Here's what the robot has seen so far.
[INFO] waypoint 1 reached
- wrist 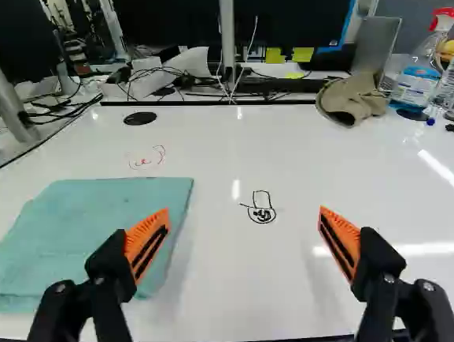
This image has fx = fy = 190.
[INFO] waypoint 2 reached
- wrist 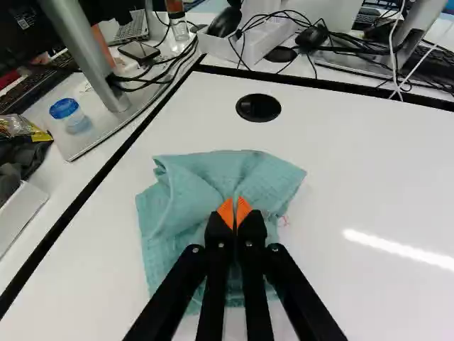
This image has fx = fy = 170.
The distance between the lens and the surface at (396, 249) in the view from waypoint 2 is 19 centimetres.
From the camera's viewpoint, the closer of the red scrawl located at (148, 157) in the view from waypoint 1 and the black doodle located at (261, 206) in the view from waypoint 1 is the black doodle.
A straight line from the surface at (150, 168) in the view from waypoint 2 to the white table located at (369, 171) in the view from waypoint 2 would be 32 centimetres long.
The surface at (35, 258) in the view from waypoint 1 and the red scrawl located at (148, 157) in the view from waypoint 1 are 23 centimetres apart.
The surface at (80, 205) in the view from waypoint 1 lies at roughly 30 centimetres from the camera.
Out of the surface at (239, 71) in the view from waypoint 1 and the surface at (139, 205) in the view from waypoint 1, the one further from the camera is the surface at (239, 71) in the view from waypoint 1.
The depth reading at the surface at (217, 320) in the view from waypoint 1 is 19 centimetres.
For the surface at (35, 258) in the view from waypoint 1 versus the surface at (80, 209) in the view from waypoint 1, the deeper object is the surface at (80, 209) in the view from waypoint 1.
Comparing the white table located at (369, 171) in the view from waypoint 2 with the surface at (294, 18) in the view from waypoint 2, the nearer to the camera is the white table located at (369, 171) in the view from waypoint 2.
